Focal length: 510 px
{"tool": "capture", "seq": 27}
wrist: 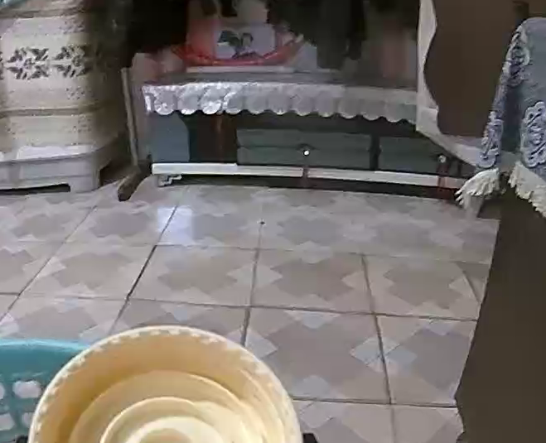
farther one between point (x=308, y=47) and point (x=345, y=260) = point (x=308, y=47)
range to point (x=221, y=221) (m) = 1.7
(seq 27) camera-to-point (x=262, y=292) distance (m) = 1.3
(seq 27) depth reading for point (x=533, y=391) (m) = 0.6
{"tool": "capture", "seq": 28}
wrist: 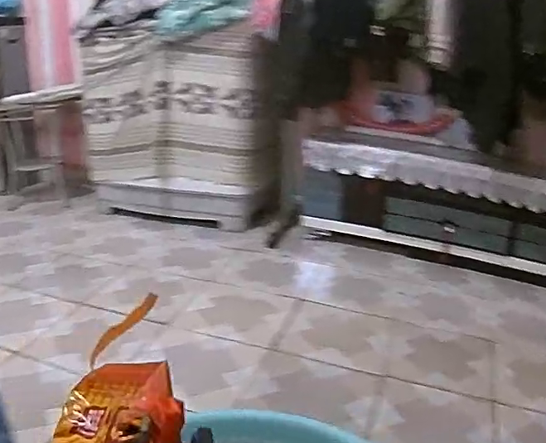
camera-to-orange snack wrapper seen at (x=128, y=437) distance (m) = 0.1
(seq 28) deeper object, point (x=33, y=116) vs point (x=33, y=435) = point (x=33, y=116)
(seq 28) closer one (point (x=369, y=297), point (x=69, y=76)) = point (x=369, y=297)
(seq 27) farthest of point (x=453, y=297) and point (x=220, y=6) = point (x=220, y=6)
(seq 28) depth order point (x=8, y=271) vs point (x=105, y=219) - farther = point (x=105, y=219)
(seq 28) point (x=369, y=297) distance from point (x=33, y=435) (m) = 1.1
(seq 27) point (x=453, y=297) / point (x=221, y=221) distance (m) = 0.8
